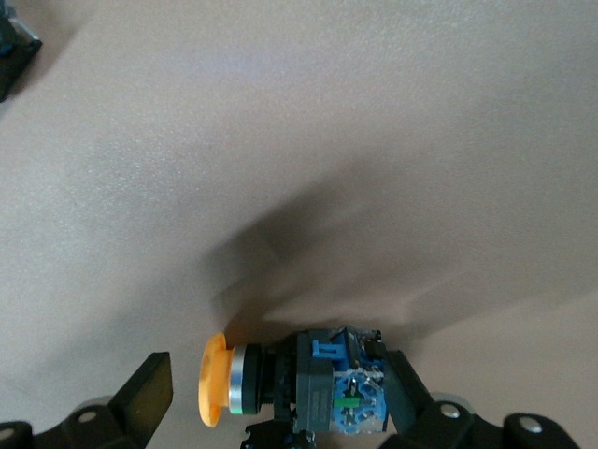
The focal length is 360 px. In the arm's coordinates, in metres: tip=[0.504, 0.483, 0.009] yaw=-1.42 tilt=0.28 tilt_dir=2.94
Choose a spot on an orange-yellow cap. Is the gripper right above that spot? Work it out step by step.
Orange-yellow cap: pixel (214, 381)
Where the gripper would land: (277, 357)
Error right in the image: about -0.023 m
Error up in the image: about 0.002 m
Image right, in the arm's axes = (cos(yaw), sin(yaw)) = (cos(-1.42), sin(-1.42)) = (0.150, -0.989)
Image up, in the arm's axes = (-sin(yaw), cos(yaw)) = (0.989, 0.150)
Move = error right * image right + error up * image up = -0.023 * (0.150, -0.989) + 0.002 * (0.989, 0.150) = (-0.001, 0.023) m
Goal = tip + move = (0.504, 0.483) + (-0.001, 0.023) = (0.503, 0.506) m
Length of the move = sqrt((-0.001)^2 + 0.023^2) = 0.023 m
Lined up (within 0.02 m)? 0.023 >= 0.02, so no
